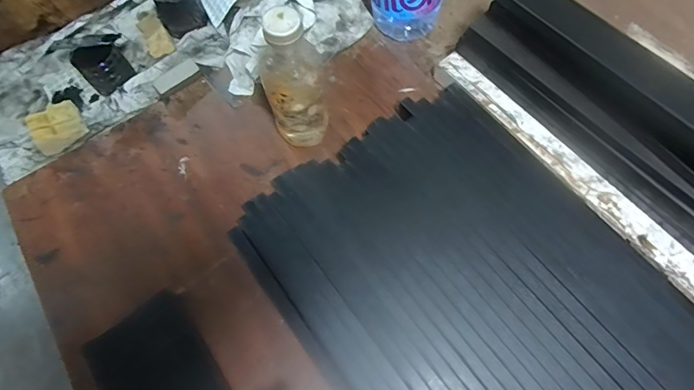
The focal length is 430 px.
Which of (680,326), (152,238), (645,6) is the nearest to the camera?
(680,326)

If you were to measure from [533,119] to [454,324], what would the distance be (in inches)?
11.00

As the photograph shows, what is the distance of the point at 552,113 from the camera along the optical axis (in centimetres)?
53.5

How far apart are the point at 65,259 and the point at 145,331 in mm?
169

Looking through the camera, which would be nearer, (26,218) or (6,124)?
(26,218)

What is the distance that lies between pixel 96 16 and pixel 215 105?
0.880 ft

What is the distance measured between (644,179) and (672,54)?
0.488 ft

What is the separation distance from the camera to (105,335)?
48.6 centimetres

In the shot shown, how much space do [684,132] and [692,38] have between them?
0.950 ft

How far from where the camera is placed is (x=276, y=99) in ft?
1.601

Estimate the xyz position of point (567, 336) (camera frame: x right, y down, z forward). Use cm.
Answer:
(23.6, 15.2, 46.3)

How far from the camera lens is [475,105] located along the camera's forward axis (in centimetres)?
57.2

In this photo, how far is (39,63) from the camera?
694mm

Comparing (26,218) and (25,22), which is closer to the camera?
(26,218)

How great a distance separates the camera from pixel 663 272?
485mm

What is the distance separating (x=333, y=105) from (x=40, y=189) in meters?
0.429

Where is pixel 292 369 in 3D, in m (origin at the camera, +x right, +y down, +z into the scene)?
(-0.063, 0.202, 0.502)

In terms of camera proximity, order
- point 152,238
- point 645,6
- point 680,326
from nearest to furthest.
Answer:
point 680,326 → point 152,238 → point 645,6

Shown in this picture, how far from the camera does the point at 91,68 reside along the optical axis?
0.612 metres

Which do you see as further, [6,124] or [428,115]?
[6,124]

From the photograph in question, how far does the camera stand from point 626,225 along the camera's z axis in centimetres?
50.3

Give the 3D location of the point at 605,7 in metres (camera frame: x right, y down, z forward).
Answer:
(0.397, -0.289, 0.665)

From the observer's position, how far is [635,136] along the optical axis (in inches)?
18.94
